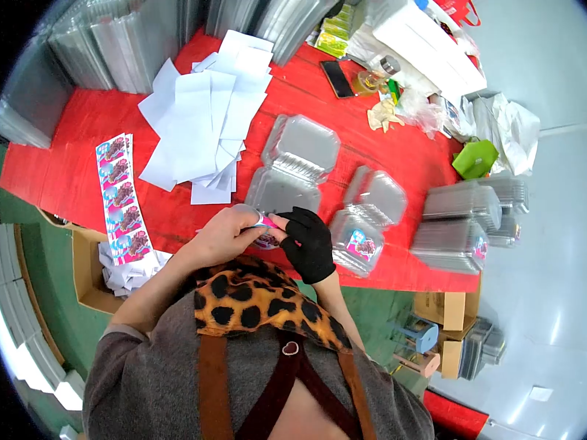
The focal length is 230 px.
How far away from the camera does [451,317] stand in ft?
5.54

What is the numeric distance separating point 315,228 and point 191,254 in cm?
19.5

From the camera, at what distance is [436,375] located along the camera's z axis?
280.4 cm

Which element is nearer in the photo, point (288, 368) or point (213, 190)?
point (288, 368)

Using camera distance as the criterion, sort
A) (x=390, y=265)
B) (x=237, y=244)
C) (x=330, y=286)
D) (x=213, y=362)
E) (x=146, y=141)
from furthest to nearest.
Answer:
(x=390, y=265) → (x=146, y=141) → (x=330, y=286) → (x=237, y=244) → (x=213, y=362)

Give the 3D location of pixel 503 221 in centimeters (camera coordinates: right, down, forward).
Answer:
(88.1, 0.4, 63.9)

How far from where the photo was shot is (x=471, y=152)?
2.689 feet

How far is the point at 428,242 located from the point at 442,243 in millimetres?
53

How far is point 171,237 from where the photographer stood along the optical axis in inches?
19.26

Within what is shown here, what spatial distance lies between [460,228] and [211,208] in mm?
758

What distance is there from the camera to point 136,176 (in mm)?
461

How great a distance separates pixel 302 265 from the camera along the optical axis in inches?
14.26

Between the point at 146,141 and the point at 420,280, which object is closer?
the point at 146,141

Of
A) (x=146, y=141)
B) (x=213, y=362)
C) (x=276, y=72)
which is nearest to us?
(x=213, y=362)

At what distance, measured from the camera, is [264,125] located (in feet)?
1.92

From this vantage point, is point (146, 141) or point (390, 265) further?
point (390, 265)

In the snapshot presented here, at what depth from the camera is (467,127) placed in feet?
2.90

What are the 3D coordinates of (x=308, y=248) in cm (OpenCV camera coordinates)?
(2.4, 4.5, 35.5)

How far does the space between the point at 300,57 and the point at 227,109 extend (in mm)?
343

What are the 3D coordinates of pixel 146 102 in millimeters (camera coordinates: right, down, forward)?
(-400, -307, 440)

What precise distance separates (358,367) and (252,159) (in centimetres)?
52.1

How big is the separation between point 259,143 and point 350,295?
1.79 m

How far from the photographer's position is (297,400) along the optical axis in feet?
0.49
